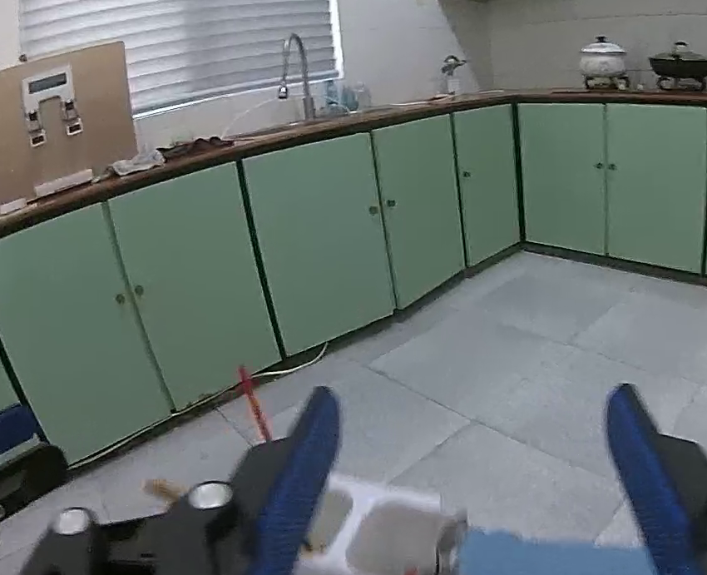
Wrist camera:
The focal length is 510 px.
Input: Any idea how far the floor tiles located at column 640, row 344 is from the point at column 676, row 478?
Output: 1.69 meters
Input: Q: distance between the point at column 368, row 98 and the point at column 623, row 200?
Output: 1.29 meters
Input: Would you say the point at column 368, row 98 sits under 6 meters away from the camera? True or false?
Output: true
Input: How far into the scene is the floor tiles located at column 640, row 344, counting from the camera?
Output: 1.51 meters
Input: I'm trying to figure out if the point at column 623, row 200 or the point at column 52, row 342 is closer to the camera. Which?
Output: the point at column 52, row 342
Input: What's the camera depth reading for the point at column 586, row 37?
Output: 2.27 meters
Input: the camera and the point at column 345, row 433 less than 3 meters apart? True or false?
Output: true
